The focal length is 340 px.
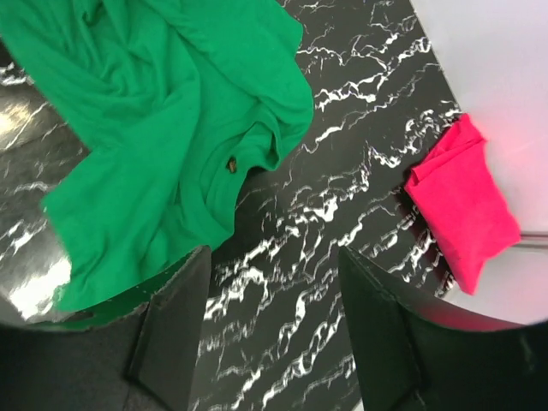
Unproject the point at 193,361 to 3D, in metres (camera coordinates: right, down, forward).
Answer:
(-0.030, 0.055, 0.119)

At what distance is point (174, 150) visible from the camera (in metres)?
0.36

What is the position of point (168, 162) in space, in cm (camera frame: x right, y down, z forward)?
(-11.7, -5.0, 35.8)

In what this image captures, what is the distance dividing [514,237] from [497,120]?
8.57 inches

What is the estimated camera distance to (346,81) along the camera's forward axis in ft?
1.65

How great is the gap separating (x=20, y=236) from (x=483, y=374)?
387 millimetres

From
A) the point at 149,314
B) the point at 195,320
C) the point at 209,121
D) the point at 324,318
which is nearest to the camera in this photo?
the point at 149,314

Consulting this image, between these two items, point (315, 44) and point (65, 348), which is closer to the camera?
point (65, 348)

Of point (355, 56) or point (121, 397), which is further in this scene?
point (355, 56)

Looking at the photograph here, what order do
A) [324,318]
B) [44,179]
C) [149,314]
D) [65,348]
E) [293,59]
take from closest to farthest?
[65,348], [149,314], [44,179], [293,59], [324,318]

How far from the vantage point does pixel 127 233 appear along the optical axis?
0.34 m

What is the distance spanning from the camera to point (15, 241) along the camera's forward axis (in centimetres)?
31.8

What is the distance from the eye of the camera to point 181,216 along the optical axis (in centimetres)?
37.6

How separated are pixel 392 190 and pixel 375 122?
0.365ft

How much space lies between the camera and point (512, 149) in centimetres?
58.8

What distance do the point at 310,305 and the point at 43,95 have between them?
393 millimetres

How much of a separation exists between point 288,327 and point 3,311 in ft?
1.01

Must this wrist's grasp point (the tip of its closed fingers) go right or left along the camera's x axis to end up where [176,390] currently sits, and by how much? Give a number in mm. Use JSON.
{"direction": "left", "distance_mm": 28}

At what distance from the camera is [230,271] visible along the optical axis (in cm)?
41.0

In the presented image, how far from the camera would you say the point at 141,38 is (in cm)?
35.7

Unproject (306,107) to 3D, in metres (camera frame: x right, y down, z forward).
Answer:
(0.039, -0.133, 0.440)

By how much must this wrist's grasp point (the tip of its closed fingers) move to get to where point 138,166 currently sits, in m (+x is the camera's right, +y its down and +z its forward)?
(-0.143, -0.064, 0.198)

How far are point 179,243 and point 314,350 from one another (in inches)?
9.47

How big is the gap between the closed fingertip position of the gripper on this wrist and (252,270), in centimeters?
28.1

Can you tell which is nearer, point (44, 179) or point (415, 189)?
point (44, 179)

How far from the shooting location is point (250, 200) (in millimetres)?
426

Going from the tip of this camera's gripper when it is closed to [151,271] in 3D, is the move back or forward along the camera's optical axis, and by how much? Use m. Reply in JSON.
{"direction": "forward", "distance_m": 0.197}
